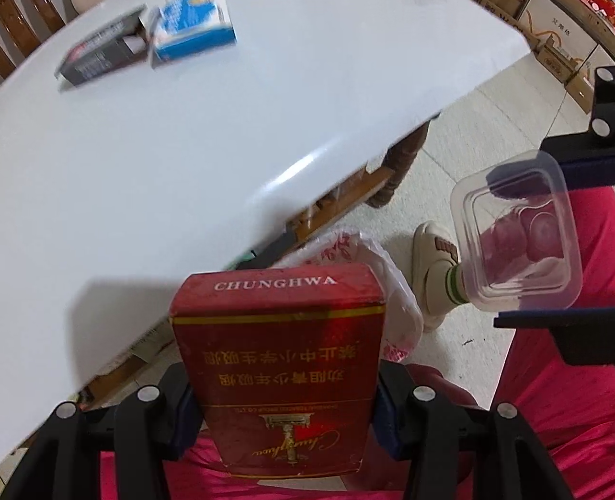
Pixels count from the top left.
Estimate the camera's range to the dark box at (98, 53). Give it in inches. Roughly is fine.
~6in.
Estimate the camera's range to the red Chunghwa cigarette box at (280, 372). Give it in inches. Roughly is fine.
~3in.
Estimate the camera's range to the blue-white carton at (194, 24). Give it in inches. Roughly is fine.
~6in.
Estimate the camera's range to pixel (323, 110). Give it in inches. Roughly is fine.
~6in.
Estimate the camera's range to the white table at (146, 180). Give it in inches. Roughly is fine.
~6in.
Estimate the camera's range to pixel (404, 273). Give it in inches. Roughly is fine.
~26in.
